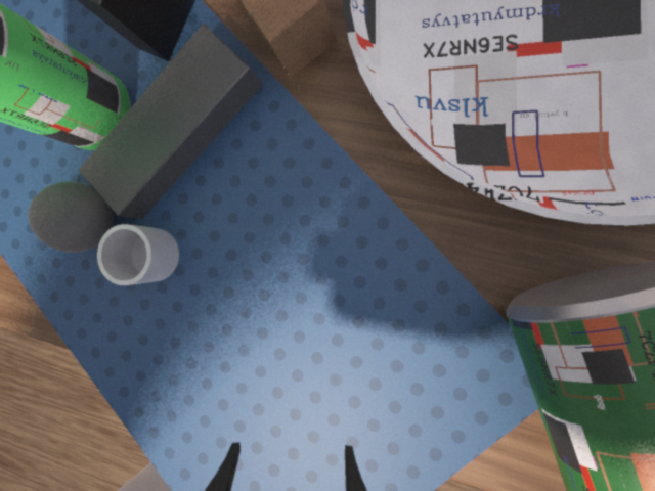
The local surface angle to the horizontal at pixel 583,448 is 57°.
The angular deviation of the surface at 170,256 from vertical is 1°.
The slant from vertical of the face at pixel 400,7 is 62°.
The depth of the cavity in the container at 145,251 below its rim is 2.5 centimeters.
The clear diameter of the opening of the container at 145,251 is 3.0 centimeters.
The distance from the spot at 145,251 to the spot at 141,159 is 5.8 centimeters.
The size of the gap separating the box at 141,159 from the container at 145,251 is 0.7 centimeters.
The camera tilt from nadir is 11°.
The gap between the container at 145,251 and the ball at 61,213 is 0.8 centimeters.
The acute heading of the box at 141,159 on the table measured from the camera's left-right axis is 45°.
